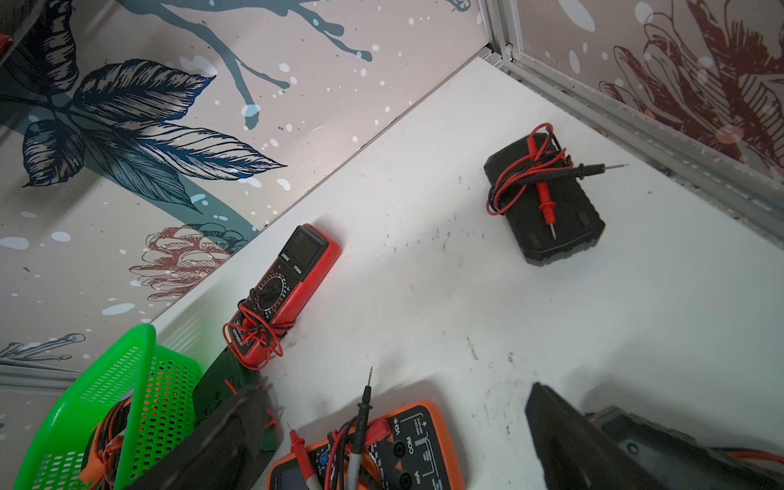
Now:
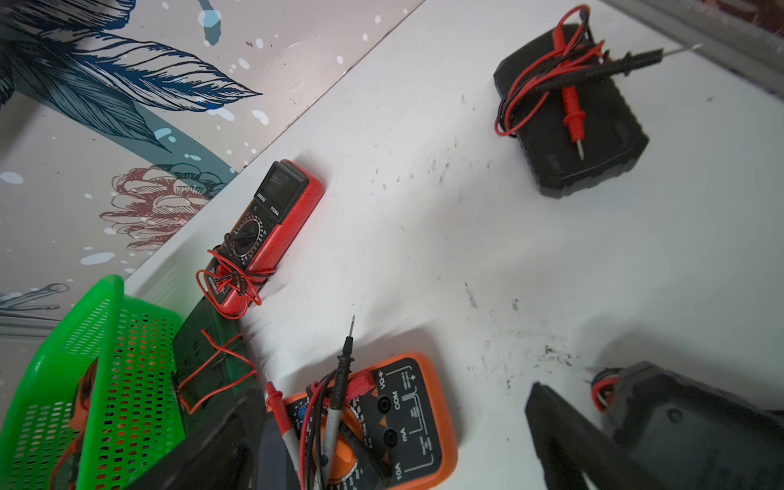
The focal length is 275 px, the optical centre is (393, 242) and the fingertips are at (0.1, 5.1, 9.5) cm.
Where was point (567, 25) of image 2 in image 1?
[538, 134]
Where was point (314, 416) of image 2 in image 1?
[337, 461]
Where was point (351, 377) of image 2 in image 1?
[370, 424]
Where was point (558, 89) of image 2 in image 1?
[534, 184]
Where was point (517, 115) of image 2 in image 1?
[504, 199]
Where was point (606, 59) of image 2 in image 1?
[569, 162]
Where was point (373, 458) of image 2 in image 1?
out of view
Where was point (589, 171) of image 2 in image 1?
[561, 247]
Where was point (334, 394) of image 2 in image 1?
[354, 439]
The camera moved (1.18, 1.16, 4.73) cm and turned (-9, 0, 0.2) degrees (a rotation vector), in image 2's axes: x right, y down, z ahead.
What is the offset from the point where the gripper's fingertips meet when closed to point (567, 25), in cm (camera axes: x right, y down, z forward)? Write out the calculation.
Match in image 1: (538, 134)
Lens distortion: small, but non-square pixels can throw off triangulation
Estimated depth ≈ 21.0 cm
Right of the camera ≈ 13.3 cm
Down from the camera ≈ -15.5 cm
Offset = (right, down, depth) - fingertips = (13.3, -15.5, 21.0) - (0.1, 5.1, 9.5) = (13.2, -20.6, 11.5) cm
If I closed now, would that point be between the fingertips? no
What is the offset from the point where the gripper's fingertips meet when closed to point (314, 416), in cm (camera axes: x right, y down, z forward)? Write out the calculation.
Match in image 1: (337, 461)
Lens distortion: small
Corrected for the turn = (337, 461) rotated by (9, 0, -0.2) degrees = (343, 398)
Parallax in x = 343 - 314 = 29 px
Pixels from centre = 343 - 393 = -50 px
Depth = (focal length × move right - pixels from centre × move ahead) / parallax = (275 × 1.18 - (-50) × 4.73) / 29 = (324.5 - (-236.5)) / 29 = 561 / 29 = 19.3 cm
Right of the camera ≈ -5.5 cm
Down from the camera ≈ 11.4 cm
Offset = (right, down, depth) - fingertips = (-5.5, 11.4, 19.3) - (0.1, 5.1, 9.5) = (-5.6, 6.3, 9.8) cm
If I closed now, would that point be between the fingertips? no
